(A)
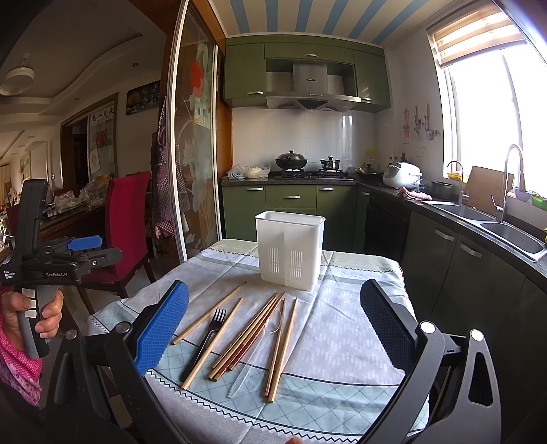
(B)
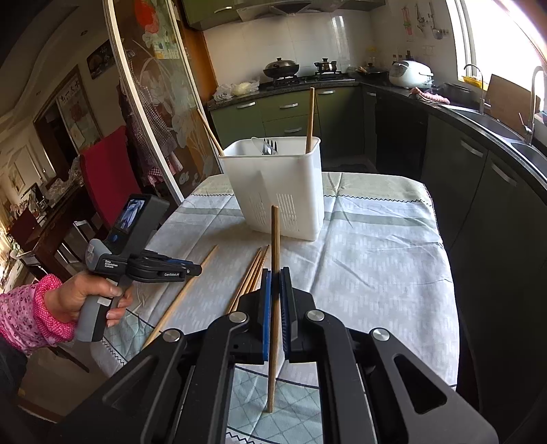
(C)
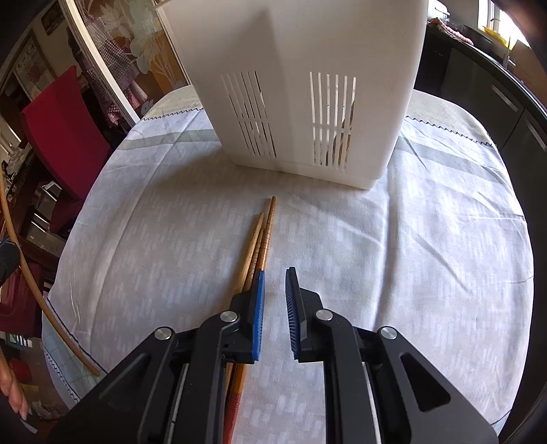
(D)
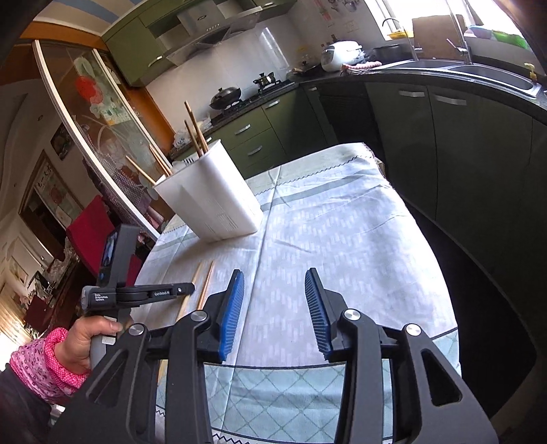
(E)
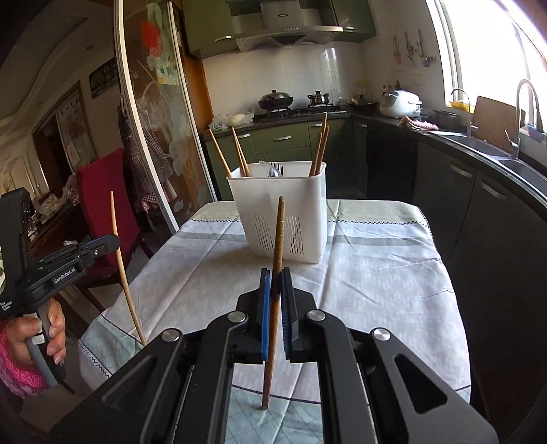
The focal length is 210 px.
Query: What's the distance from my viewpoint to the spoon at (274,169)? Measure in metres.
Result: 0.33
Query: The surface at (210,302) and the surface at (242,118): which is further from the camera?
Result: surface at (242,118)
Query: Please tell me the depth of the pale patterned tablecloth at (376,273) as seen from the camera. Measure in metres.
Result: 0.30
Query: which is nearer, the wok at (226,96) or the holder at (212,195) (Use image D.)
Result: holder
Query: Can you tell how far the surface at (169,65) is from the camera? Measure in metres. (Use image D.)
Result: 1.43
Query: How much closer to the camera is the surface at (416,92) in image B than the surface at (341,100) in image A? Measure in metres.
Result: 1.00
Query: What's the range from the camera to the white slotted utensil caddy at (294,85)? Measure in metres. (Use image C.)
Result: 0.09
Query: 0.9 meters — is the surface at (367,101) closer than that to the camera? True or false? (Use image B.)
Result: false
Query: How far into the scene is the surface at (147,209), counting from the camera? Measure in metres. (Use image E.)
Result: 1.29
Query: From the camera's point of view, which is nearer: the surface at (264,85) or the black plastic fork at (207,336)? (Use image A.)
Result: black plastic fork at (207,336)
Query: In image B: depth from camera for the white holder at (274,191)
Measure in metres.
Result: 0.30
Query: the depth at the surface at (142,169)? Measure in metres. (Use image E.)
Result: 1.04
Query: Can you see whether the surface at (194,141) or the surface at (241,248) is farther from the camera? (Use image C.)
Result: surface at (194,141)
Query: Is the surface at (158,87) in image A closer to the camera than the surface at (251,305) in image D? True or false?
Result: false
